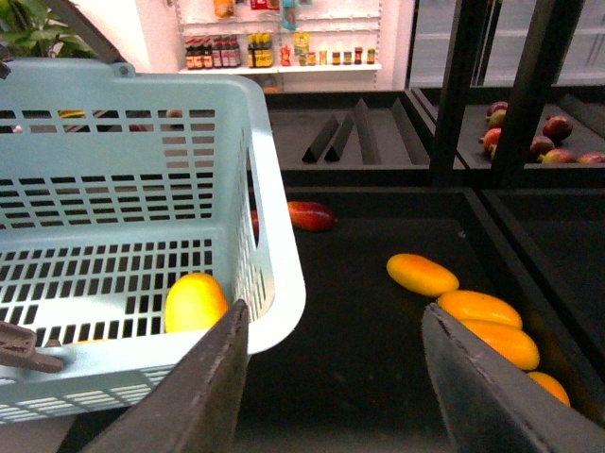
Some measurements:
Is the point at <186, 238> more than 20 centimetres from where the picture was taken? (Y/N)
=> Y
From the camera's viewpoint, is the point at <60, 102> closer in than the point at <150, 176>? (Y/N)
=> Y
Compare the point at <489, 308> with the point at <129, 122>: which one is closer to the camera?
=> point at <129, 122>
